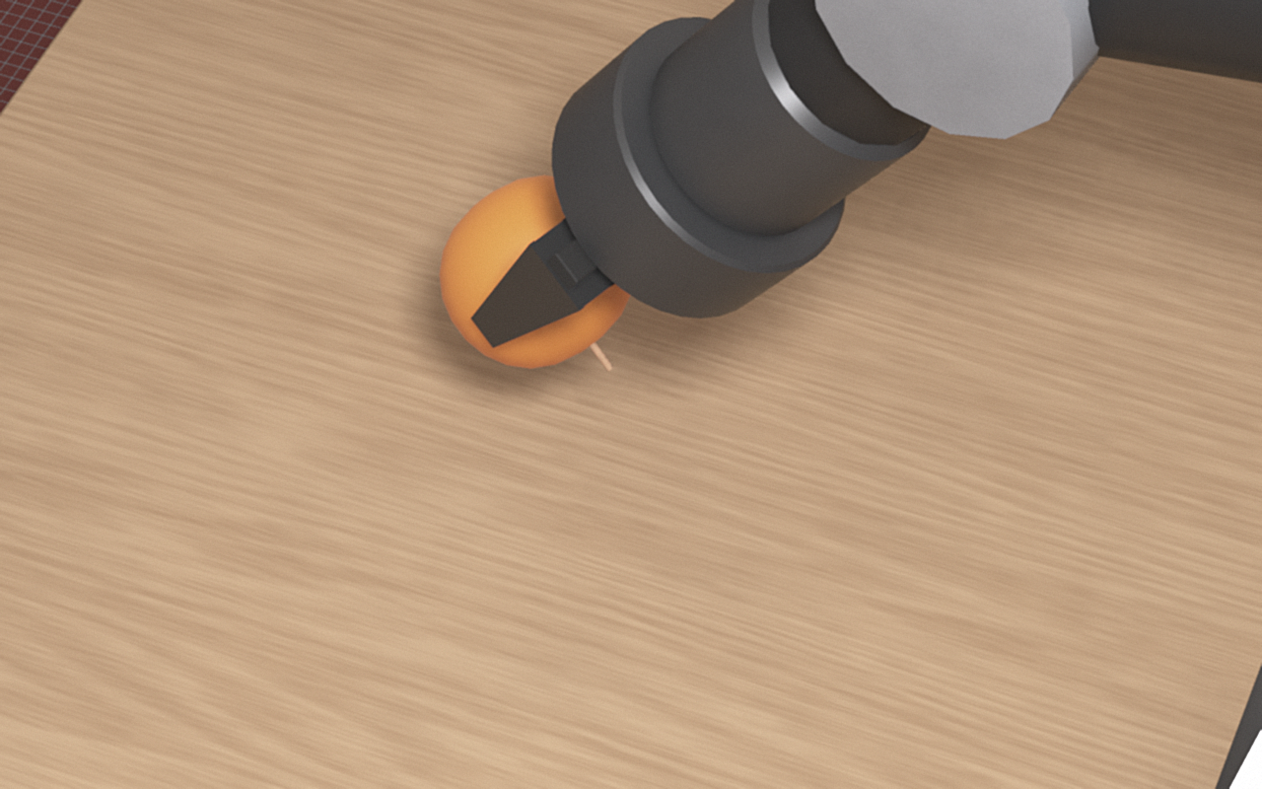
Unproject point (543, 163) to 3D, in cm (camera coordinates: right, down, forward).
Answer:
(-3.3, -8.7, 102.8)

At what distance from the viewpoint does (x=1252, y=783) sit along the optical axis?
0.491 m

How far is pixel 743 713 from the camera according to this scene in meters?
0.879

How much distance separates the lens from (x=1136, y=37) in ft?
2.163

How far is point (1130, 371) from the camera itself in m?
0.973

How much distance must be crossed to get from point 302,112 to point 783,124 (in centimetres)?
34.7

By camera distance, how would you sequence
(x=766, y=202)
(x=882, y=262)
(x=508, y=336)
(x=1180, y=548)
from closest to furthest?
(x=766, y=202) < (x=508, y=336) < (x=1180, y=548) < (x=882, y=262)

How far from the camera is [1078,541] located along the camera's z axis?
3.034 feet

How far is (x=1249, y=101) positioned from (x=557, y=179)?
37.1cm

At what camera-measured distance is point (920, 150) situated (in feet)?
3.406

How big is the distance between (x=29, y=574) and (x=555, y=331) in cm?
19.8

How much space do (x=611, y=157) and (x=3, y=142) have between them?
0.341 m

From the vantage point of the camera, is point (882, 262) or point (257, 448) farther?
point (882, 262)

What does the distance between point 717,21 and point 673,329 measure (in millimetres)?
231

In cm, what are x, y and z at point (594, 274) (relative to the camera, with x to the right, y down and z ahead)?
(-1.1, -3.5, 80.6)

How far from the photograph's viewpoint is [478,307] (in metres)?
0.855

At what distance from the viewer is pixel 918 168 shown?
1.032 metres

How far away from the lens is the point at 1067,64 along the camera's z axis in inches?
26.14

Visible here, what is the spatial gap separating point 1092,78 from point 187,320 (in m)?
0.362

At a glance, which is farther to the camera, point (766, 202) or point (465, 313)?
point (465, 313)

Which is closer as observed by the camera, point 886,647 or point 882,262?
point 886,647

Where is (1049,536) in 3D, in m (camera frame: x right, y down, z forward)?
(0.141, 0.048, 0.926)

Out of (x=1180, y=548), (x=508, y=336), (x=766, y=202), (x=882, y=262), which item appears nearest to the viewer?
(x=766, y=202)
